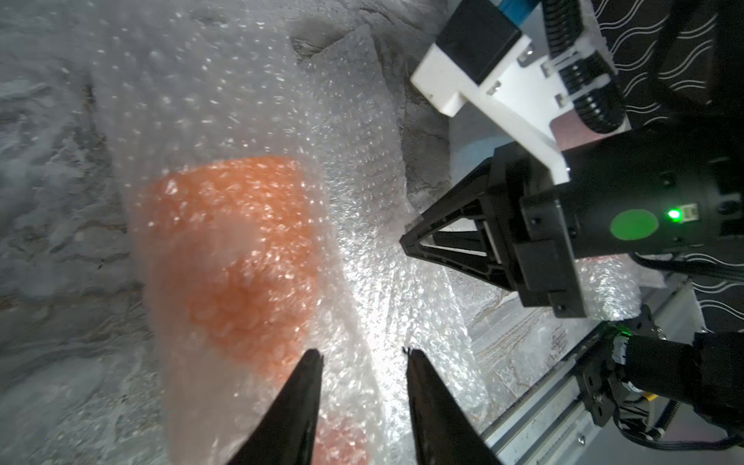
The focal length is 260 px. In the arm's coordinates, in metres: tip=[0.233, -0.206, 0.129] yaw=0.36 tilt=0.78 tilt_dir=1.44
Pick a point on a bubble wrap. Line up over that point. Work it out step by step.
Bubble wrap: pixel (221, 91)
Spot straight below the gripper: (302, 322)
Error right in the image ~ -0.071 m
Error up in the image ~ 0.163 m
Image right, in the arm's axes = (cos(yaw), sin(yaw)) = (cos(0.36), sin(0.36)) = (0.936, 0.352)
Image up, in the arm's axes = (-sin(yaw), cos(yaw)) = (-0.352, 0.936)
Move = error right * image right + error up * image up = -0.071 * (0.936, 0.352) + 0.163 * (-0.352, 0.936) = (-0.124, 0.128) m
Target = tip + move = (0.233, -0.206) + (-0.124, 0.128) = (0.109, -0.078) m
Distance to move = sqrt((-0.124)**2 + 0.128**2) = 0.178 m
Lined up before moving (within 0.02 m)? 0.178 >= 0.02, so no
